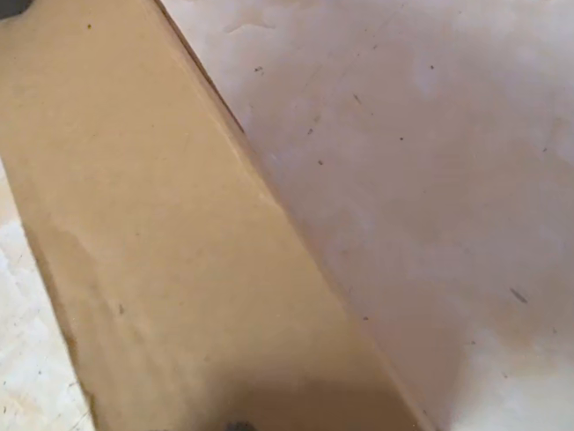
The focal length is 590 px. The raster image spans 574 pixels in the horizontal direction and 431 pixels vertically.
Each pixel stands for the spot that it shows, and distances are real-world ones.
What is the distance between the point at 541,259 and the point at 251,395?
17.9 cm

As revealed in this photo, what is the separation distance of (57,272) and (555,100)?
22.3 centimetres

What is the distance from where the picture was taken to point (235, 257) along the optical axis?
114 millimetres

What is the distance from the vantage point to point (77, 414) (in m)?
0.275

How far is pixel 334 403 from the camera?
10.5cm

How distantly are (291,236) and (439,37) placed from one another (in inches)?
7.92

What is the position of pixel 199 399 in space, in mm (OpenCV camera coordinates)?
(-16, 30, 108)

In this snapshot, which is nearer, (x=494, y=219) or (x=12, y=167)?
(x=12, y=167)

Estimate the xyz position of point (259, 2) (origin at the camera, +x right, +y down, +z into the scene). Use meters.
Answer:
(-0.016, -0.108, 0.310)

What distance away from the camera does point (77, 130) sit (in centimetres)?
12.9

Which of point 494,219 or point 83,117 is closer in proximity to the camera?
point 83,117

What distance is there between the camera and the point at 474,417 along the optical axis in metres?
0.245

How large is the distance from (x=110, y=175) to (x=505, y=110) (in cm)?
19.8

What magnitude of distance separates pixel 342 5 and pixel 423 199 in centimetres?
10.1

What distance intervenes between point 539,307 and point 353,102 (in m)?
0.108

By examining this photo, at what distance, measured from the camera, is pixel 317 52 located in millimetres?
295

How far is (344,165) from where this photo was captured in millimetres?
278

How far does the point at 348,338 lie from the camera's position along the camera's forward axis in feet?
0.352

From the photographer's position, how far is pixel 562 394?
0.793 feet

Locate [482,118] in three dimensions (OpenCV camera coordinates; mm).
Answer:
(81, -41, 271)

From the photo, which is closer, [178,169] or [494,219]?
[178,169]
